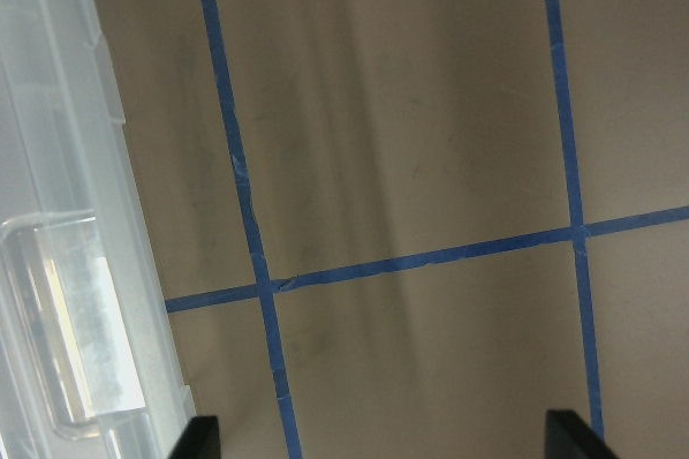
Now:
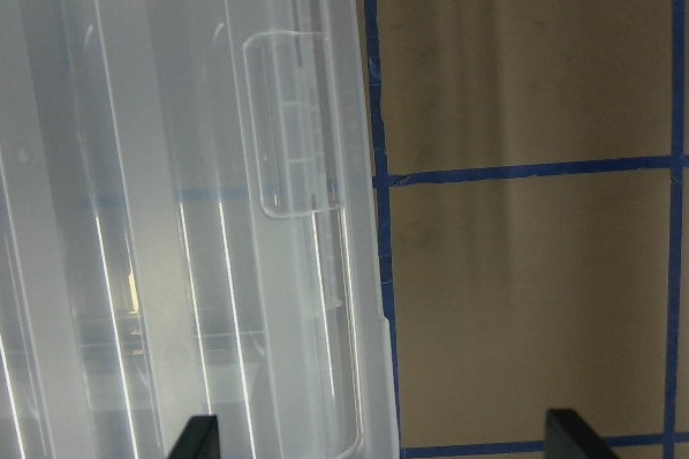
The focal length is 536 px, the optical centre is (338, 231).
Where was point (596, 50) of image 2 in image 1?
[478, 124]
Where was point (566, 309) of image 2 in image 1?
[481, 400]
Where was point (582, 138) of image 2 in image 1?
[475, 219]
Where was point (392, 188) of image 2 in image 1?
[276, 294]
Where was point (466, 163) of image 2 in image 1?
[354, 258]
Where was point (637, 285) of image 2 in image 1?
[553, 365]
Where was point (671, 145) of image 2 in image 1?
[569, 216]
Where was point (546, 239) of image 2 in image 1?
[451, 329]
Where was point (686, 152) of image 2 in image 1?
[586, 222]
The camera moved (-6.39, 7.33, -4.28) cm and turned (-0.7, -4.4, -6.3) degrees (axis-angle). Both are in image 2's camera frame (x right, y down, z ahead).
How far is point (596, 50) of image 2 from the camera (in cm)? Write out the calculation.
Same point in image 1: (478, 124)
Lens distortion: small
With the camera's turn undone = (478, 124) rotated by (0.7, 4.4, 6.3) degrees = (535, 133)
Parallax in y = 133 - 50 = 83 px
Pixels from centre = 133 - 231 = -98 px
Depth = (focal length × move down - pixels from centre × move ahead) / parallax = (536 × 7.33 - (-98) × (-4.28)) / 83 = (3928.88 - 419.44) / 83 = 3509.44 / 83 = 42.3 cm
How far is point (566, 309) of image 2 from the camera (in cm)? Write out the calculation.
Same point in image 1: (481, 400)
Lens distortion: small
With the camera's turn undone = (481, 400) rotated by (0.7, 4.4, 6.3) degrees = (506, 414)
Parallax in y = 414 - 309 = 105 px
Pixels from centre = 414 - 231 = 183 px
Depth = (focal length × move down - pixels from centre × move ahead) / parallax = (536 × 7.33 - 183 × (-4.28)) / 105 = (3928.88 - (-783.24)) / 105 = 4712.12 / 105 = 44.9 cm
